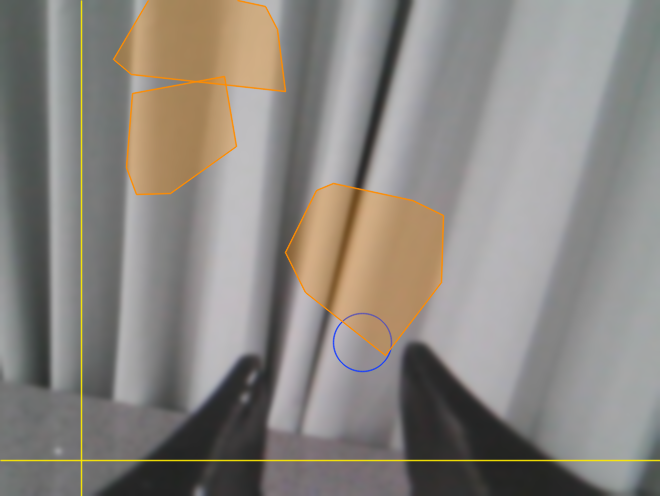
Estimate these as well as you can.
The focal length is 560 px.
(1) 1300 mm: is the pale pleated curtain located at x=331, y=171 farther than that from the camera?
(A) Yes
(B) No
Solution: (B) No
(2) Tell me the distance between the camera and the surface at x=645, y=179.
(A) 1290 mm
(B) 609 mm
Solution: (B) 609 mm
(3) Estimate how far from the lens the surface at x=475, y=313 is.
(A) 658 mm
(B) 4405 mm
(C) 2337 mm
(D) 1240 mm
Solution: (A) 658 mm
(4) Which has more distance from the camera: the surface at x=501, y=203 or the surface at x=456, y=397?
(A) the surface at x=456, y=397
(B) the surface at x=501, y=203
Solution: (B) the surface at x=501, y=203
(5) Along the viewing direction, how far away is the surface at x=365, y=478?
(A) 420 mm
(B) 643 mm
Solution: (B) 643 mm
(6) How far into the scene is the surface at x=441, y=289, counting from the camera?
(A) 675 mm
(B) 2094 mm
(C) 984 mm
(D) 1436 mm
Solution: (A) 675 mm
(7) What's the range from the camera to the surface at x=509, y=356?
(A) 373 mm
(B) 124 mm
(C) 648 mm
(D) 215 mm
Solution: (C) 648 mm
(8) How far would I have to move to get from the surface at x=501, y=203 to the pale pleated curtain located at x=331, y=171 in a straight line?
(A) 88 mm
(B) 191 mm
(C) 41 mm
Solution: (B) 191 mm
